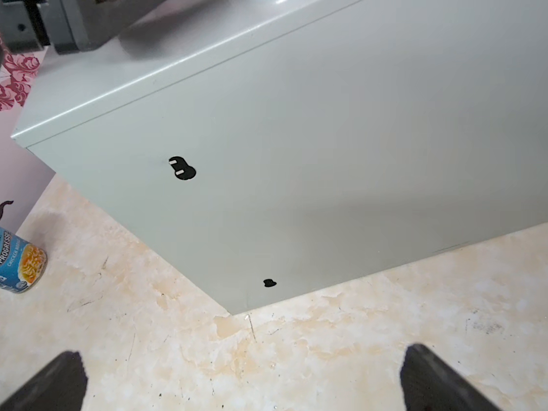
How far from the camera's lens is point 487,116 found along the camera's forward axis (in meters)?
0.245

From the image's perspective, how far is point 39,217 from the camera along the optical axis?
67.2 centimetres

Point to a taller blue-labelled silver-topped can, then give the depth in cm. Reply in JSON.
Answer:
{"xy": [1, 258], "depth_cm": 52.2}

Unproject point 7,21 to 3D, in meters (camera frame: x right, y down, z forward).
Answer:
(-0.105, -0.068, 0.114)

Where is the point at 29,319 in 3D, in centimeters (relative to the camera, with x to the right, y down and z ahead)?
(-42.8, 18.6, 55.1)

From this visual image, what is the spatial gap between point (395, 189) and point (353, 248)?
0.095 m

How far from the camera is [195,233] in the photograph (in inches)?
11.17

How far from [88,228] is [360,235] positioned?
0.525 metres

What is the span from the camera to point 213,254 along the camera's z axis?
0.317 metres

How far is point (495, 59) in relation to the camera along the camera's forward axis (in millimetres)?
205

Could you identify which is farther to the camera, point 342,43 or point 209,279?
point 209,279

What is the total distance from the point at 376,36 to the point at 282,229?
176mm

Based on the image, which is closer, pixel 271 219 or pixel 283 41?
pixel 283 41

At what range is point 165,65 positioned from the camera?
0.162 m

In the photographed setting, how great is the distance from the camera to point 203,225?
27.7cm

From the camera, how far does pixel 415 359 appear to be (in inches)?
3.84

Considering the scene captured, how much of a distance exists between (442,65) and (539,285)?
1.000 feet

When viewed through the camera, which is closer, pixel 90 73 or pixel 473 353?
pixel 90 73
